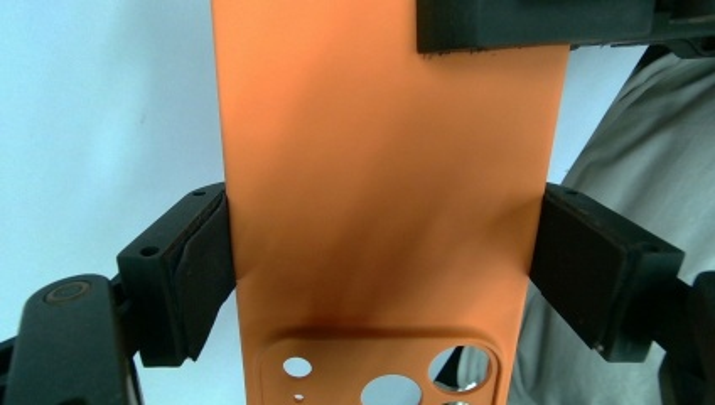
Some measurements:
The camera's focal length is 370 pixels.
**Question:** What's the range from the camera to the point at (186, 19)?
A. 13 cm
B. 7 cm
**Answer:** A

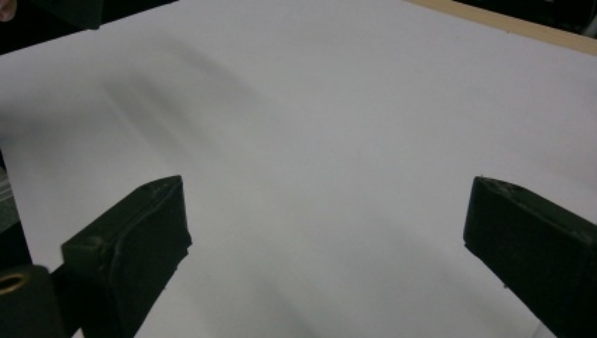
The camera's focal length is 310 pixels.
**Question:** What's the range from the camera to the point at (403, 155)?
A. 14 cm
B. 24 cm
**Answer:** B

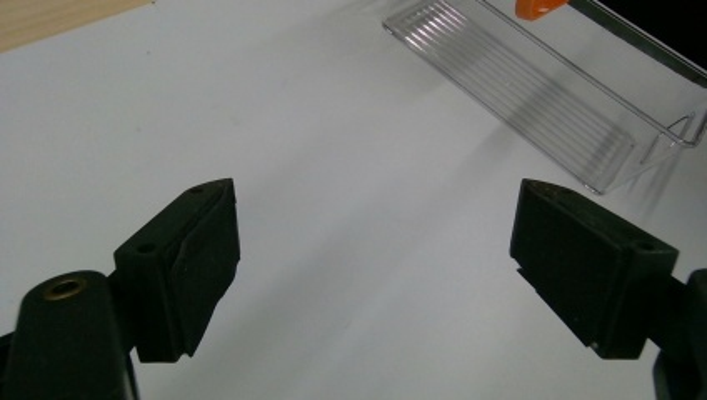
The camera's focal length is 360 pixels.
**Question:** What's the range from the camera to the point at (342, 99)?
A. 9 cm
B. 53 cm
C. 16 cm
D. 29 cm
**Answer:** D

